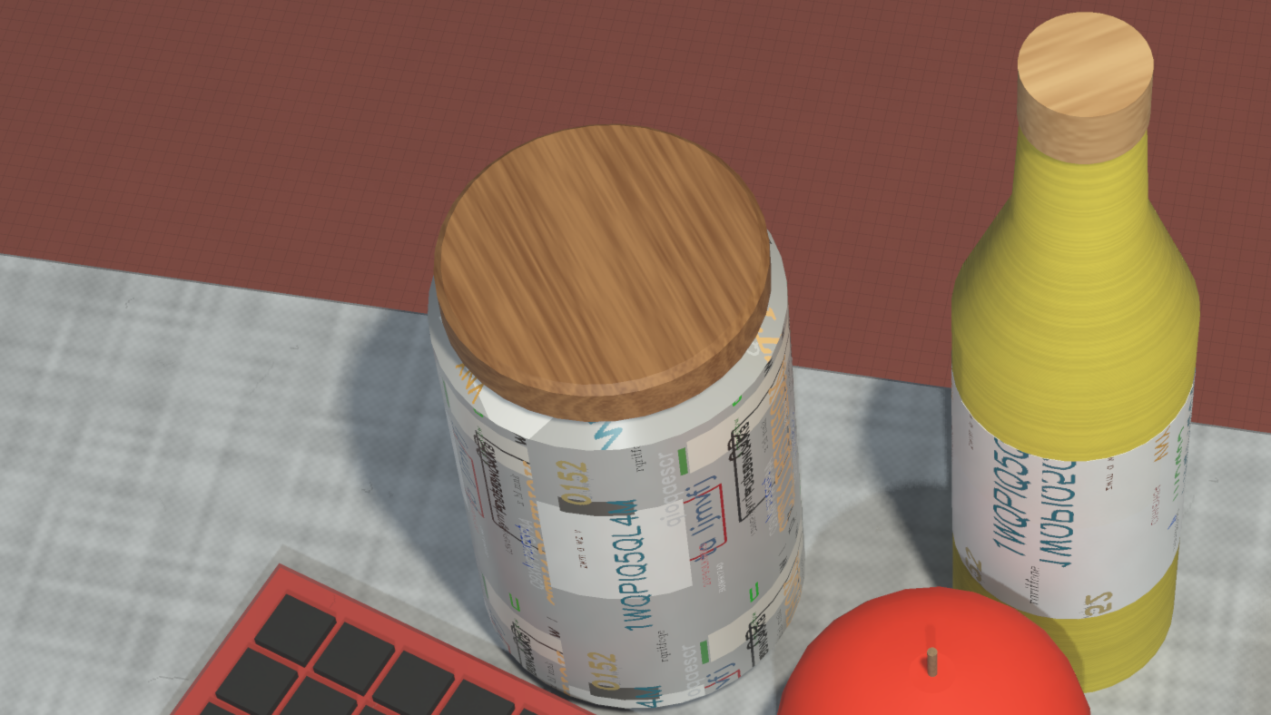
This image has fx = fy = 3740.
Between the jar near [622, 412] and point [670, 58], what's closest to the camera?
jar near [622, 412]
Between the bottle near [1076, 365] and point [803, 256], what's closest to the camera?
bottle near [1076, 365]
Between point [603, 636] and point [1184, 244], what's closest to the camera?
point [603, 636]
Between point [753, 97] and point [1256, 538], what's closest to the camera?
point [1256, 538]
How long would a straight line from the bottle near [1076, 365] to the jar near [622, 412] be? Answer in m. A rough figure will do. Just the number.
0.1
